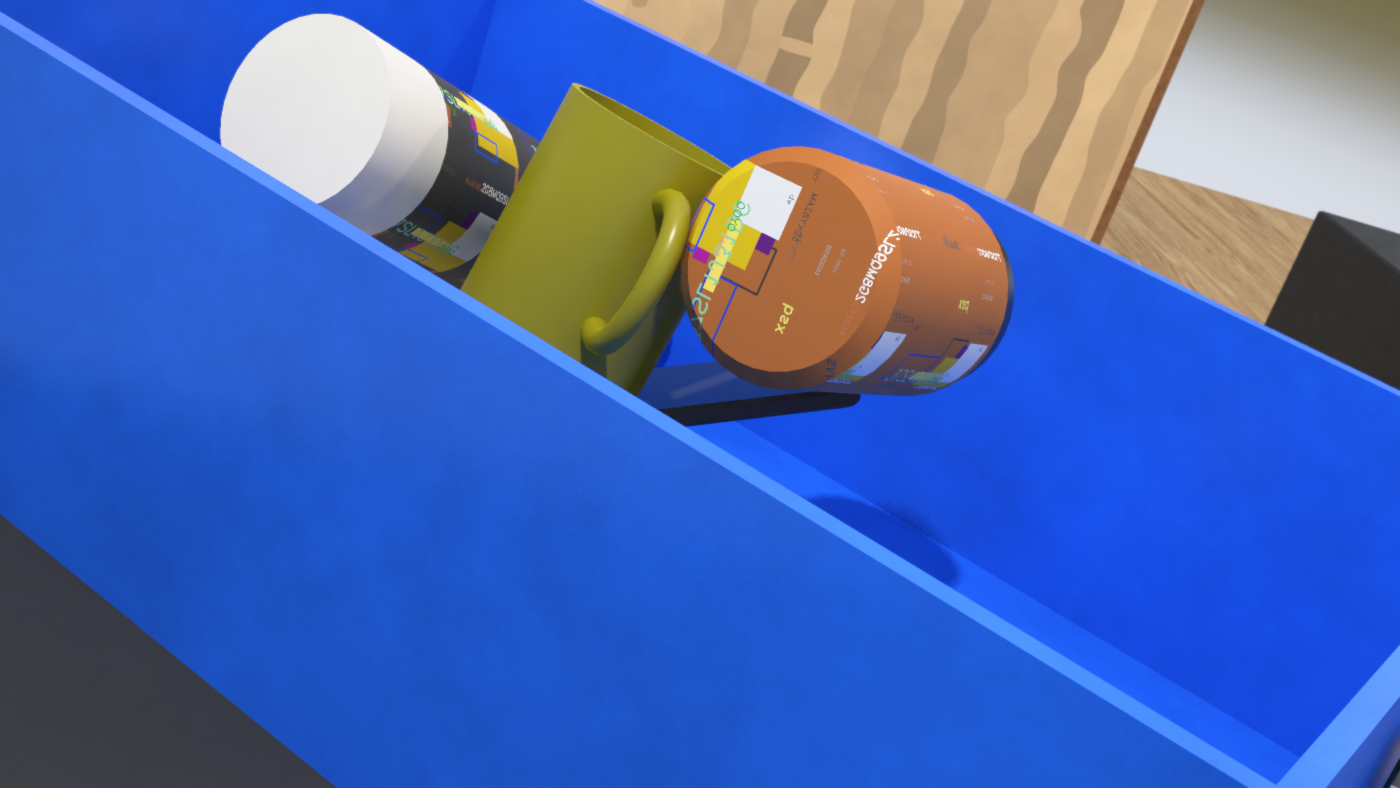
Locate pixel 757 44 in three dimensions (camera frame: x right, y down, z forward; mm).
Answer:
(40, -245, 1248)

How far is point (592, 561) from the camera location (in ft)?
1.633

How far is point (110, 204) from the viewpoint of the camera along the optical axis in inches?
23.22

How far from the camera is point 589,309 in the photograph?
0.662m

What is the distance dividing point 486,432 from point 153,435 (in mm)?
147

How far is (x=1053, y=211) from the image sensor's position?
4.357ft

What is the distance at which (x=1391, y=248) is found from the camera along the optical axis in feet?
9.700

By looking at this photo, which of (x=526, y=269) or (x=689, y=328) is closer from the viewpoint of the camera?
(x=526, y=269)

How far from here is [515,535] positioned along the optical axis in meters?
0.512

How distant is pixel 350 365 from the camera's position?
0.539 meters

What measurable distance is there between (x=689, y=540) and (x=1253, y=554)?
15.88 inches

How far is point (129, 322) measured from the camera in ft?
1.947

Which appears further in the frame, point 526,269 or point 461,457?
point 526,269

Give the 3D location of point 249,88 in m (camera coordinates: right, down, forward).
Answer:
(-0.170, -0.116, 0.674)

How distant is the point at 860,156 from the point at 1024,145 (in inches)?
18.25

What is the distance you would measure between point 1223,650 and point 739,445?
0.843ft

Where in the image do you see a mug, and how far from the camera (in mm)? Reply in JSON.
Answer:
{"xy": [598, 237], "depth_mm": 656}

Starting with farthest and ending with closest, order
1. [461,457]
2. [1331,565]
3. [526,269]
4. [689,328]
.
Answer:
[689,328], [1331,565], [526,269], [461,457]
